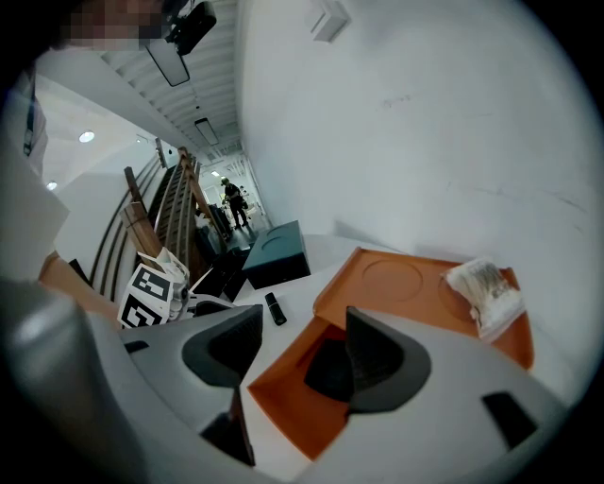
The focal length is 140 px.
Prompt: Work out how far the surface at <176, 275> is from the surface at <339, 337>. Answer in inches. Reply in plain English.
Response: The straight-line distance between the surface at <176, 275> and the surface at <339, 337> is 53.2 inches.

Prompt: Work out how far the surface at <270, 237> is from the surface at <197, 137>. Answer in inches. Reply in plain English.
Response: The straight-line distance between the surface at <270, 237> and the surface at <197, 137> is 148.0 inches.

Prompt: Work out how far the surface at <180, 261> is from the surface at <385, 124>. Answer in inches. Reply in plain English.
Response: The straight-line distance between the surface at <180, 261> and the surface at <385, 124> is 84.6 inches.

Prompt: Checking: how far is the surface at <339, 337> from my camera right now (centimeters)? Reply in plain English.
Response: In this image, the depth of the surface at <339, 337> is roughly 17.2 centimeters.

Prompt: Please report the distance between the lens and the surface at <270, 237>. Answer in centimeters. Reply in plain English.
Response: In this image, the depth of the surface at <270, 237> is roughly 44.3 centimeters.

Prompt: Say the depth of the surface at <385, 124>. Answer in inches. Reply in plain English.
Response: In this image, the depth of the surface at <385, 124> is roughly 8.1 inches.

